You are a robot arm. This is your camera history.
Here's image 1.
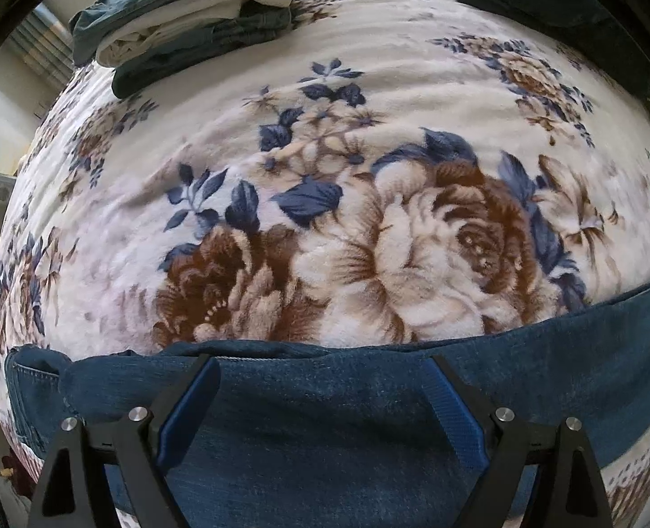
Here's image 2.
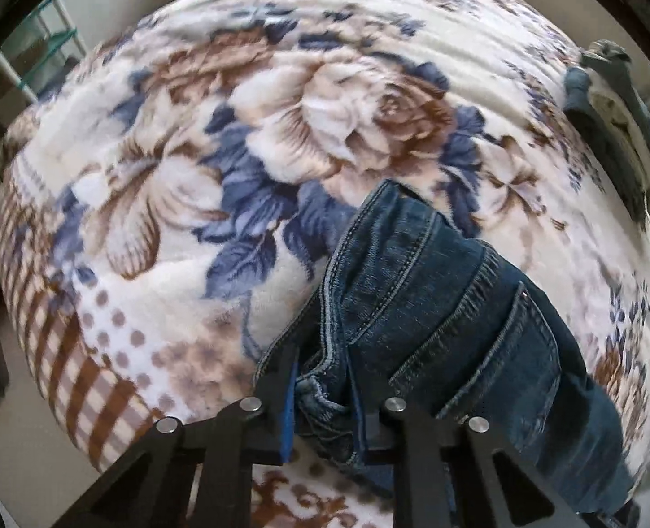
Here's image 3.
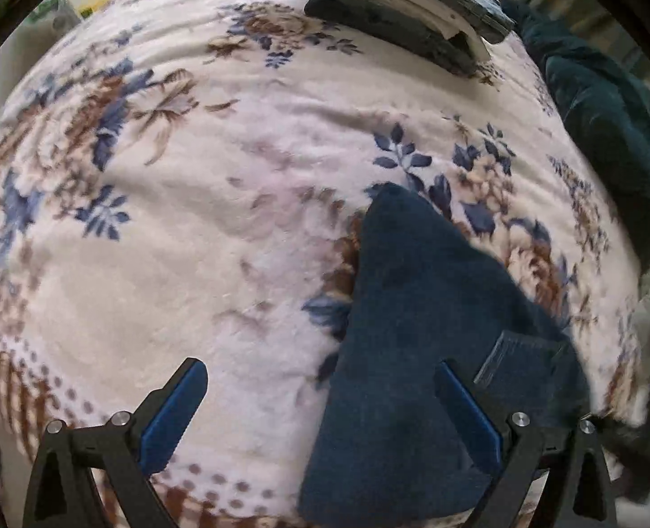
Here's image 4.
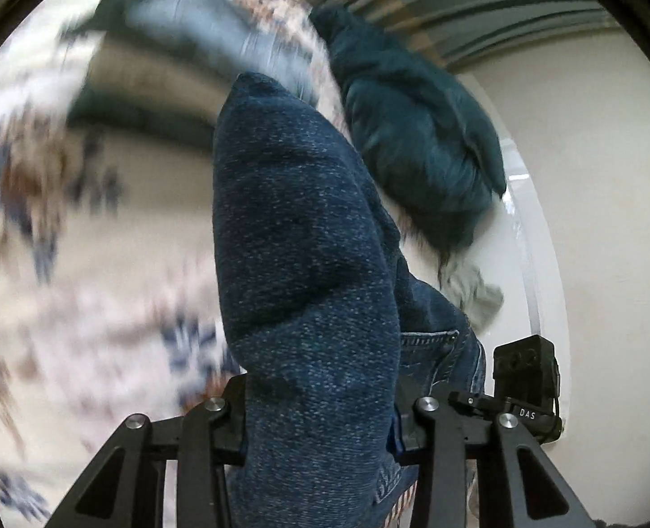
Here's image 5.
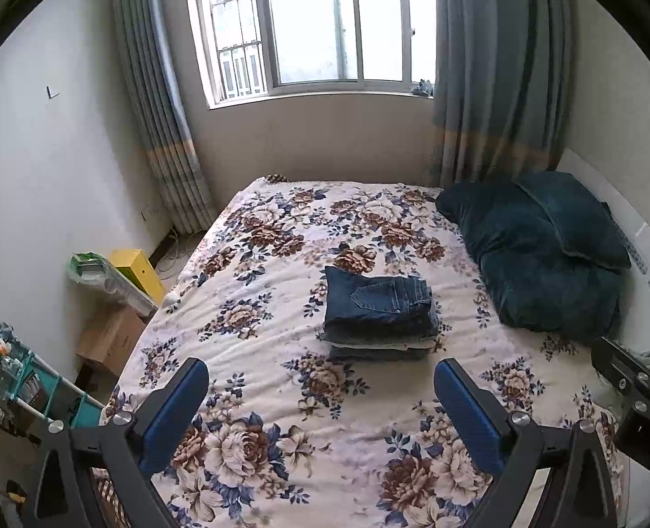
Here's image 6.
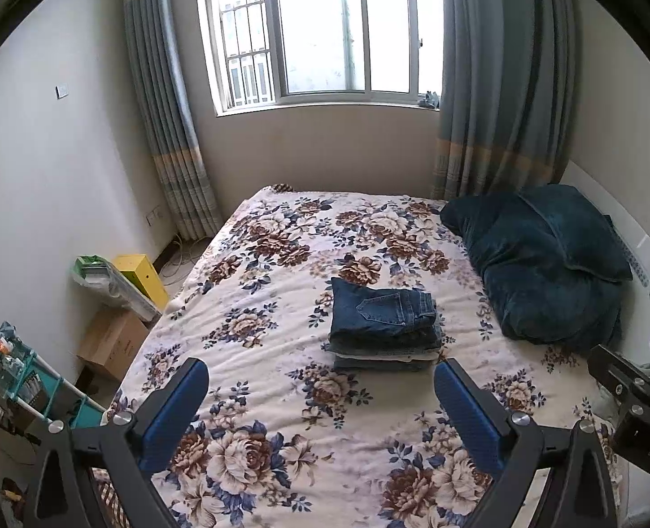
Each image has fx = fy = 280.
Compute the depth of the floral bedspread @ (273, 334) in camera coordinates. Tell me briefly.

Roughly 86.0 cm.

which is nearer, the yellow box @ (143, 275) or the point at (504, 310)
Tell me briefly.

The point at (504, 310), it seems.

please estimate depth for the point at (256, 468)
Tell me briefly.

Estimated at 53.8 cm.

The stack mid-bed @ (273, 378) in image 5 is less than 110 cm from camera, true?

yes

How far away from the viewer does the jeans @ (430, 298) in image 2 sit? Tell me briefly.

It's 12.3 cm away.

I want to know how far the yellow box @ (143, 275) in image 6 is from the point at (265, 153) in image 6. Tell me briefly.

Around 111.7 cm.

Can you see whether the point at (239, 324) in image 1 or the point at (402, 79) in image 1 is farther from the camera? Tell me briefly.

I'd go with the point at (402, 79) in image 1.

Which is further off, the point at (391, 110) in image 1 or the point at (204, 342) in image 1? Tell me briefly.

The point at (391, 110) in image 1 is deeper.

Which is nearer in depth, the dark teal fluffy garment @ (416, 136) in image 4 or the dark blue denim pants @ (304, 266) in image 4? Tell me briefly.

That's the dark blue denim pants.

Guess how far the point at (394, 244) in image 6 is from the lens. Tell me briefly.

Close to 117.4 cm.

